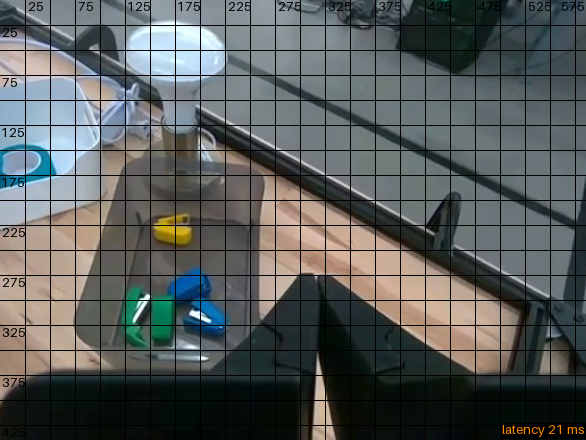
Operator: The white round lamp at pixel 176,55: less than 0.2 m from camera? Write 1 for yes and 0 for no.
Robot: 0
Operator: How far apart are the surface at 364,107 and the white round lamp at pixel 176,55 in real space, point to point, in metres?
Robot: about 2.06 m
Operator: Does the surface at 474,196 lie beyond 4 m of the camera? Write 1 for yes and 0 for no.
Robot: 0
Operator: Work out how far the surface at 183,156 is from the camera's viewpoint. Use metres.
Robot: about 0.46 m
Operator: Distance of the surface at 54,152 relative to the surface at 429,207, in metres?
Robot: about 1.63 m
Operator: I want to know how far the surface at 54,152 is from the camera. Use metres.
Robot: about 0.47 m
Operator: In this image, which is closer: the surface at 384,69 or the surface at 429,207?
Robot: the surface at 429,207
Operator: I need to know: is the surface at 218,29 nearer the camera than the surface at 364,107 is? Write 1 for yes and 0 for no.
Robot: 0
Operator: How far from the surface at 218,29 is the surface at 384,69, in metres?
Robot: about 1.13 m
